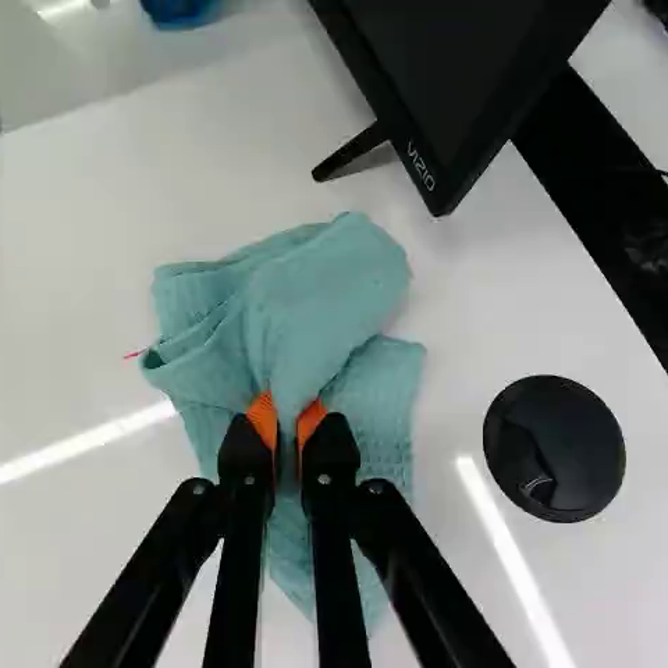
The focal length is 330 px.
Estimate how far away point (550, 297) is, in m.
0.230
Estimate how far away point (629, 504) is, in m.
0.199
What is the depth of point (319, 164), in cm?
24.8
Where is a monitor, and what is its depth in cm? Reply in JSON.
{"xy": [466, 71], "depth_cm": 14.1}
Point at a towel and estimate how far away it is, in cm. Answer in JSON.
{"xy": [313, 308], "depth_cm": 17.3}
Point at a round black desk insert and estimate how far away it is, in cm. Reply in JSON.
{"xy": [553, 446], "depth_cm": 20.7}
